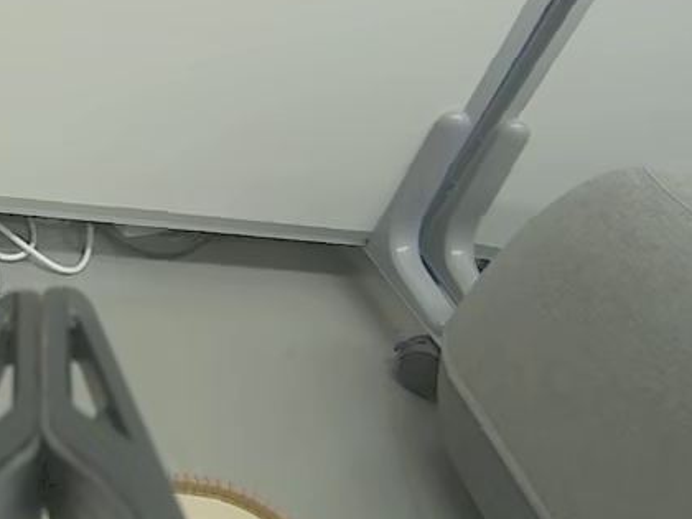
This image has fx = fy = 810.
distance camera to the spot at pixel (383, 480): 79.5cm
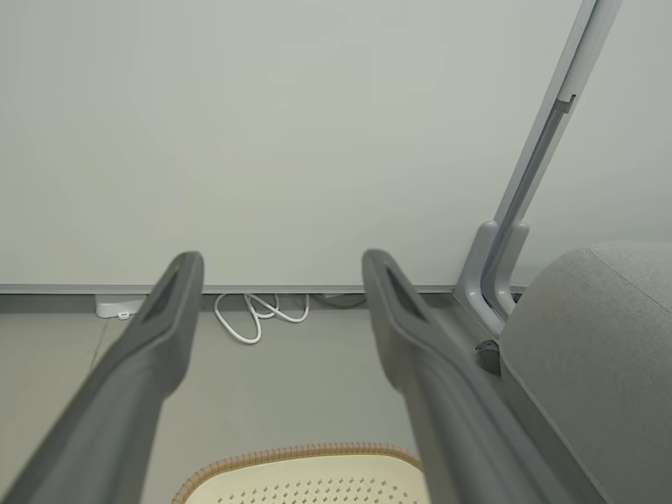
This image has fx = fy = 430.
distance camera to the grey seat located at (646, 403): 49.5cm
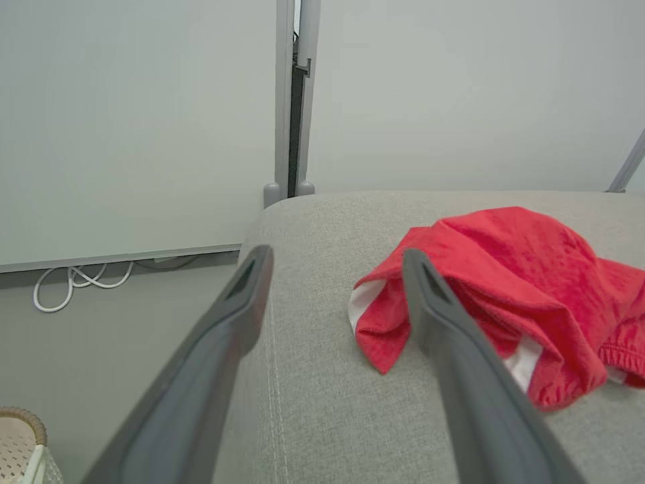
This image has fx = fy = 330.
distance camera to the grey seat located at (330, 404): 22.9cm
